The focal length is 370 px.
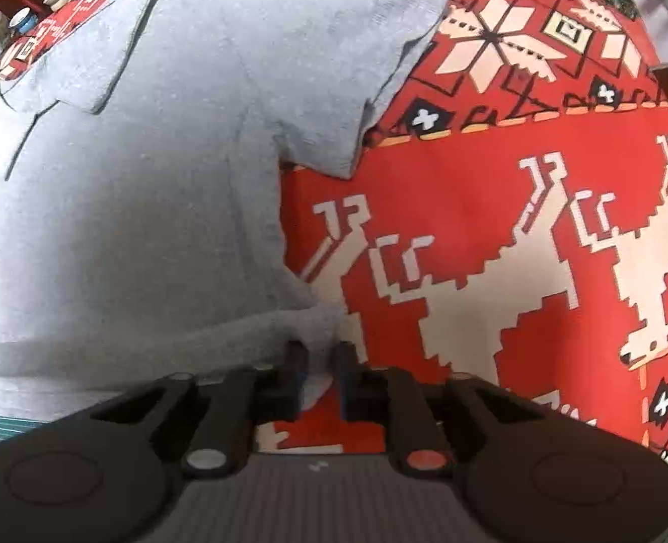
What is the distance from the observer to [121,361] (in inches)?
6.61

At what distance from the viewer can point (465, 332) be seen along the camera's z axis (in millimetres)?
170

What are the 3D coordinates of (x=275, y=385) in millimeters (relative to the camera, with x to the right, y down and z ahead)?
(-15, 30, 95)

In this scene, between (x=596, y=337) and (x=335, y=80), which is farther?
(x=335, y=80)

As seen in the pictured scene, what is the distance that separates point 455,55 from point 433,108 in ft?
0.147

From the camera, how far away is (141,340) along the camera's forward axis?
0.583 feet

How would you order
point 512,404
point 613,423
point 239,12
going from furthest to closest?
point 239,12 → point 613,423 → point 512,404

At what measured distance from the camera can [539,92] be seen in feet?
0.587

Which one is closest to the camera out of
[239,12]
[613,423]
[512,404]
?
[512,404]

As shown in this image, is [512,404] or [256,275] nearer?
[512,404]

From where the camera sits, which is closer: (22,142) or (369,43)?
(369,43)

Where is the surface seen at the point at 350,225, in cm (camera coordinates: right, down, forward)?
(0.8, -2.3, 18.6)

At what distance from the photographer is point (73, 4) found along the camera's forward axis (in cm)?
25.9

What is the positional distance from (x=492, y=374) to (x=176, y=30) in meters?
0.305

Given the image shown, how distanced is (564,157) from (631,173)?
5.0 centimetres

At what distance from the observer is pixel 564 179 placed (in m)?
0.171

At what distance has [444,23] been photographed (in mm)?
194

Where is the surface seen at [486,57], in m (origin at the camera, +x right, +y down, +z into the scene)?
(0.094, -0.129, 0.187)

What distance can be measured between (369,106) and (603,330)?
0.576 ft

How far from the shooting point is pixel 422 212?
0.181 m

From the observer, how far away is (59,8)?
26.7 cm

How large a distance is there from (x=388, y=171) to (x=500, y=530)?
171mm

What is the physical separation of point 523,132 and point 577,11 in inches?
5.42
